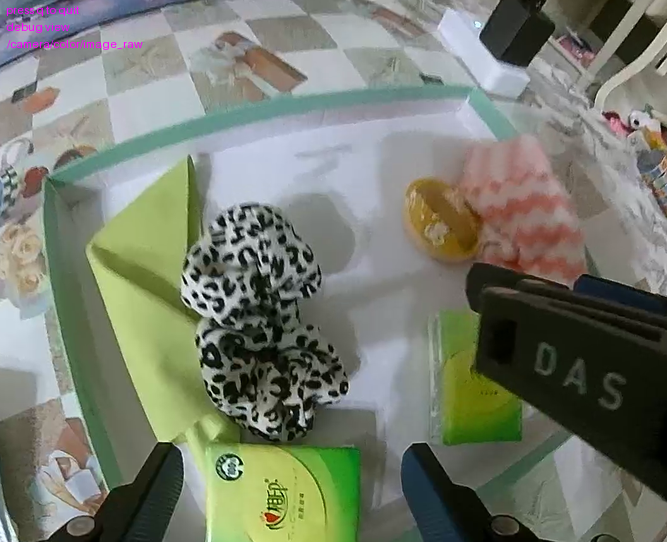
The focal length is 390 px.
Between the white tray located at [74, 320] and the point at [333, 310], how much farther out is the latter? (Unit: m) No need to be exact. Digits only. 0.04
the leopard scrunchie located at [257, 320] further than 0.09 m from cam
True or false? True.
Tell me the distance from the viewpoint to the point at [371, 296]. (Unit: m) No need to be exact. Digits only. 0.20
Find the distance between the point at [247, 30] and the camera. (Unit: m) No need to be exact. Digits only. 0.29
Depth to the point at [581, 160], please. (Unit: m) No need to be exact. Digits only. 0.32
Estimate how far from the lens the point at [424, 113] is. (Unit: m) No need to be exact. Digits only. 0.27
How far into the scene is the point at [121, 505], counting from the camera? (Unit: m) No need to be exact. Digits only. 0.07
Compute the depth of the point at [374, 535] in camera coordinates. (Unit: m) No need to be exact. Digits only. 0.15
